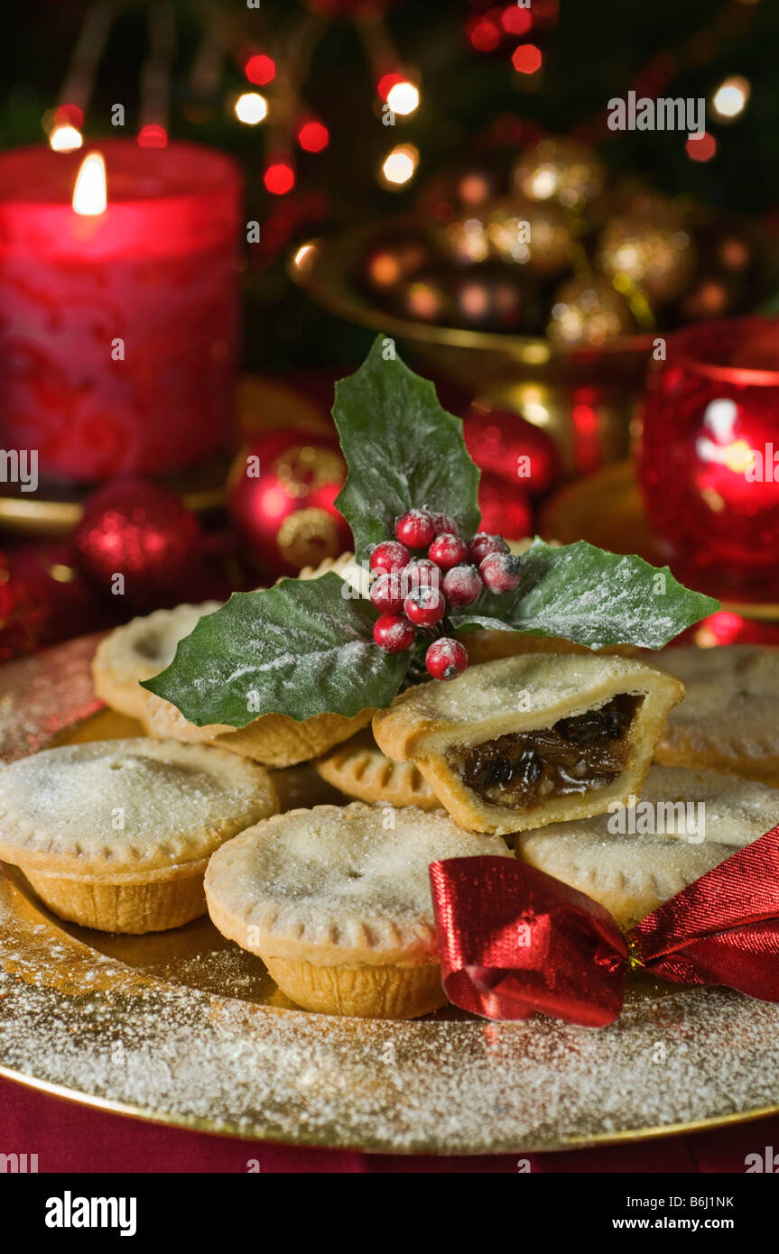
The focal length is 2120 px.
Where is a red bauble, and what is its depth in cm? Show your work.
Pixel: (289, 501)
Edges: (285, 430), (292, 575)
Size in the image = sqrt((292 - 285)^2 + (575 - 430)^2) = 145 px
True size ≈ 4.3 cm
Depth = focal length * true size / size in the image = 2120 * 4.3 / 145 = 62.9 cm
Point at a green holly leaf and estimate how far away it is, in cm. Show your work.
Pixel: (588, 598)
Edges: (453, 611), (717, 601)
Size in the image = sqrt((717 - 453)^2 + (611 - 601)^2) = 264 px
True size ≈ 5.8 cm
Depth = focal length * true size / size in the image = 2120 * 5.8 / 264 = 46.6 cm
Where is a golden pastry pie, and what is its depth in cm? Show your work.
Pixel: (341, 904)
Edges: (206, 889), (509, 857)
Size in the image = sqrt((509 - 206)^2 + (889 - 857)^2) = 305 px
True size ≈ 6.3 cm
Depth = focal length * true size / size in the image = 2120 * 6.3 / 305 = 43.8 cm
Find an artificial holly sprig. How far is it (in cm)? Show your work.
Pixel: (409, 537)
Edges: (148, 682), (665, 567)
Size in the image = sqrt((665 - 148)^2 + (682 - 567)^2) = 530 px
True size ≈ 11.7 cm
Depth = focal length * true size / size in the image = 2120 * 11.7 / 530 = 46.8 cm
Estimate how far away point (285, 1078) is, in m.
0.41
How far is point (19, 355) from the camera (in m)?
0.64
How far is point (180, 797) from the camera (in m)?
0.47
